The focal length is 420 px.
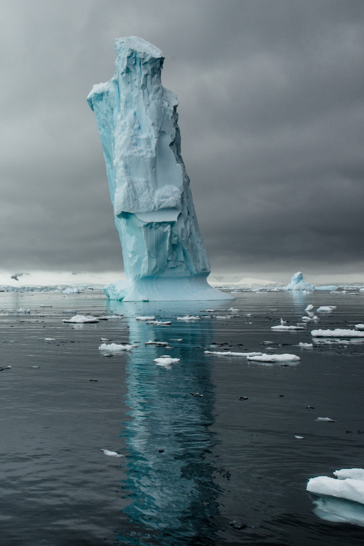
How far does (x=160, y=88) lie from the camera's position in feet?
131

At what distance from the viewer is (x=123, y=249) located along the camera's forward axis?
43.2 m

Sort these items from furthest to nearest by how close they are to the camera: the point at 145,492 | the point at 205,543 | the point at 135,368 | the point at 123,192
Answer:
the point at 123,192
the point at 135,368
the point at 145,492
the point at 205,543

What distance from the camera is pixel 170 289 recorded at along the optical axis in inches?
1610

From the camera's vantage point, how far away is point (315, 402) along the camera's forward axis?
6551 millimetres

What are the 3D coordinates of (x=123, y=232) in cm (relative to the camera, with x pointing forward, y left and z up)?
(4181, 580, 395)

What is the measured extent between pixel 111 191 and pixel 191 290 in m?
14.0

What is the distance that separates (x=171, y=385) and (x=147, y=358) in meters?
2.91

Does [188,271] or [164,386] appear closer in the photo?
[164,386]

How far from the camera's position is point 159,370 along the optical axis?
360 inches

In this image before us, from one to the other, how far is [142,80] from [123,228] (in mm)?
13763

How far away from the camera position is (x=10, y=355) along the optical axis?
11.4 metres

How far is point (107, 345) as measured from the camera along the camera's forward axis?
1219 centimetres

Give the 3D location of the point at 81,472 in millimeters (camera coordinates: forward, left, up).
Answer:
(4133, 984, -1946)

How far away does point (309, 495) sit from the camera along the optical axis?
3664 millimetres

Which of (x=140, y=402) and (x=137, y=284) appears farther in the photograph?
(x=137, y=284)

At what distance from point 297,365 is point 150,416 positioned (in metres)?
4.88

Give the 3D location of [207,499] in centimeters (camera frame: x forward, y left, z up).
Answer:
(360, -22, -192)

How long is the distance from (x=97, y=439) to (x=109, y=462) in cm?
69

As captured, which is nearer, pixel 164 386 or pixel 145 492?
pixel 145 492

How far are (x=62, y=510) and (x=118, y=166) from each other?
36997 millimetres

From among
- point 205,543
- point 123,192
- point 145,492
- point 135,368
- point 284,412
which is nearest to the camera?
point 205,543

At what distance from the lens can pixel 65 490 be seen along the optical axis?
3803 mm
